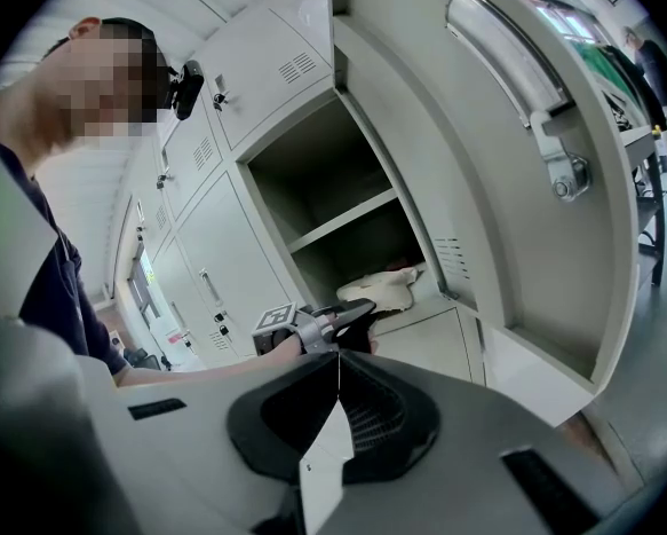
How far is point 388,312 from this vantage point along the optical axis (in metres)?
0.32

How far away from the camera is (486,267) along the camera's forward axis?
129 mm

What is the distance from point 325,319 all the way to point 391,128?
27.4 centimetres

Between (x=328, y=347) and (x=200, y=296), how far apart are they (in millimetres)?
433

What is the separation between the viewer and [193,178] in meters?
0.34

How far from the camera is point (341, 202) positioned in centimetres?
65.7

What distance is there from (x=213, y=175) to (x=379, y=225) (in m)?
0.56

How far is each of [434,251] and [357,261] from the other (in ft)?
1.51

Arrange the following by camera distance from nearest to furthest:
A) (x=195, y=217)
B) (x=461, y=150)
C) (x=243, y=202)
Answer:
(x=461, y=150)
(x=243, y=202)
(x=195, y=217)

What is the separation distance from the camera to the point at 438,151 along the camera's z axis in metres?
0.12

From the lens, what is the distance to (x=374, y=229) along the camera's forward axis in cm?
65.6

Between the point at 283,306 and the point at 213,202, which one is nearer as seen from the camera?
the point at 283,306

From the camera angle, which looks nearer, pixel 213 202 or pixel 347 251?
pixel 213 202

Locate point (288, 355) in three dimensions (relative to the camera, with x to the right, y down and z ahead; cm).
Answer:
(-5.3, 10.4, 18.9)

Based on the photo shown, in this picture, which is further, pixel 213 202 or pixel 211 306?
pixel 211 306

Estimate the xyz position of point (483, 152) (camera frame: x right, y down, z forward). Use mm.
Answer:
(111, -85, 89)

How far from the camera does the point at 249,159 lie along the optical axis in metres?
0.31

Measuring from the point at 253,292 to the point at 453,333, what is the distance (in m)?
0.42

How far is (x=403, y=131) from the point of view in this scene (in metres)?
0.16

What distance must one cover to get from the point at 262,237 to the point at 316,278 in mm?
185

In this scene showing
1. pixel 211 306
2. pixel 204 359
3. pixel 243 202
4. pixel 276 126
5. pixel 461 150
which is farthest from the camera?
pixel 204 359

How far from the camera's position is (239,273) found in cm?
36.7

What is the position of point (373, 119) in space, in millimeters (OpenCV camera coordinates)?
(59, -222, 209)
